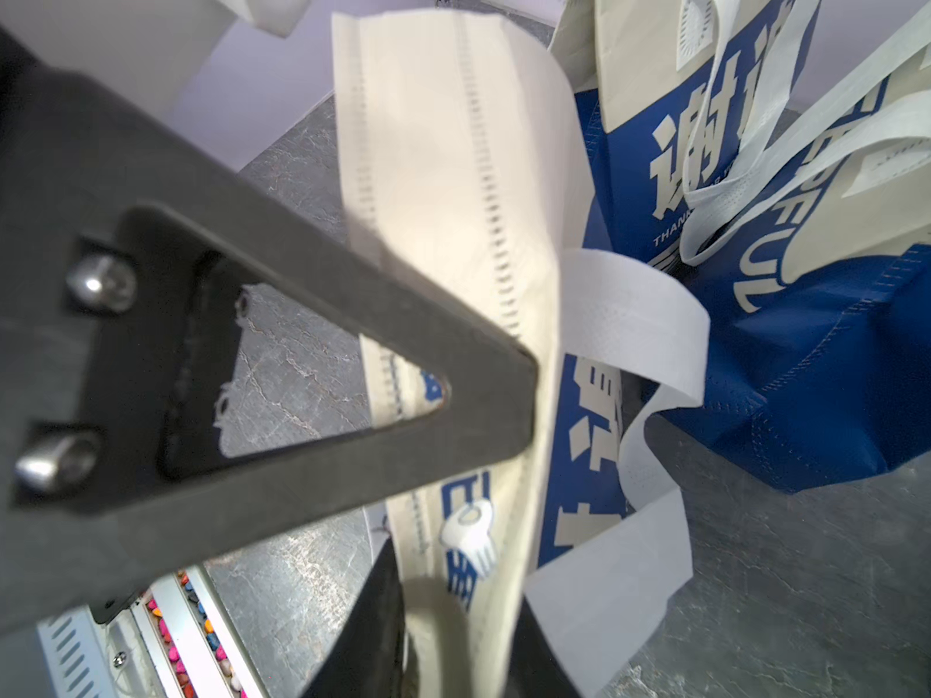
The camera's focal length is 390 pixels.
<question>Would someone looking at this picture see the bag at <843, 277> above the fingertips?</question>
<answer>Yes.</answer>
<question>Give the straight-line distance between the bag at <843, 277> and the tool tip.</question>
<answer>212 mm.</answer>
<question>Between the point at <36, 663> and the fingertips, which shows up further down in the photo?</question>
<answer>The point at <36, 663>.</answer>
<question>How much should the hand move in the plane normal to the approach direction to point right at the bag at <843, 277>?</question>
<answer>Right 180 mm, up 33 mm.</answer>
